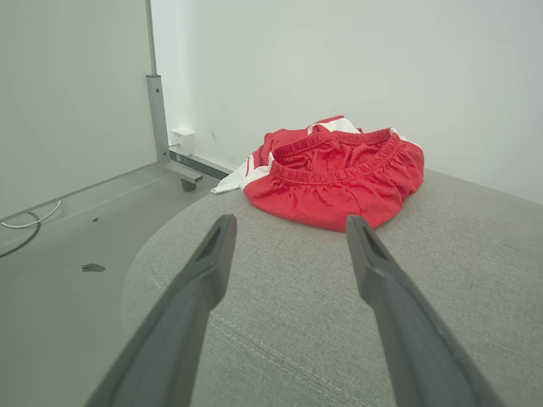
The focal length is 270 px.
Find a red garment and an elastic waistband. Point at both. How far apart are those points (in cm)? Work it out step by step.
Red garment: at (327, 176), depth: about 33.4 cm
Elastic waistband: at (305, 177), depth: about 34.1 cm
Gap in the image plane: about 2.7 cm
Depth gap = 34.1 - 33.4 = 0.7 cm
Straight-line distance = sqrt(gap in the image plane^2 + depth gap^2) = sqrt(2.7^2 + 0.7^2) = 2.8 cm
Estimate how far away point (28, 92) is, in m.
0.64
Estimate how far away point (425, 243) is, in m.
0.31
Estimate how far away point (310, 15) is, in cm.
70.0
